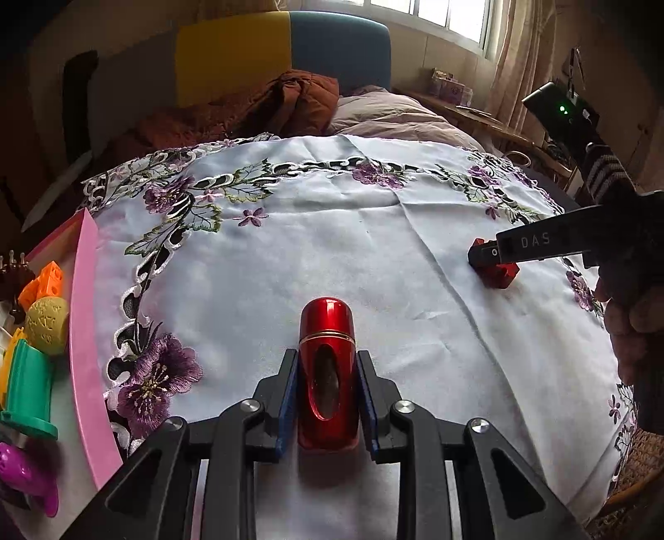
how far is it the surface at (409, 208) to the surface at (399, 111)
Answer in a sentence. The Euclidean distance from the surface at (409, 208) to the surface at (399, 111) measures 42.5cm.
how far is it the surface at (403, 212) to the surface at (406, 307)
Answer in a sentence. The Euclidean distance from the surface at (403, 212) to the surface at (406, 307) measures 10.8cm.
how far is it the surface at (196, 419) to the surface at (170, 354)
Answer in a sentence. The Euclidean distance from the surface at (196, 419) to the surface at (170, 354) measures 3.9cm.
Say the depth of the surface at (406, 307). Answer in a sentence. In this image, the depth of the surface at (406, 307) is roughly 15.2cm.
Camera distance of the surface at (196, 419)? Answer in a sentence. The camera sees the surface at (196, 419) at a depth of 9.8cm.
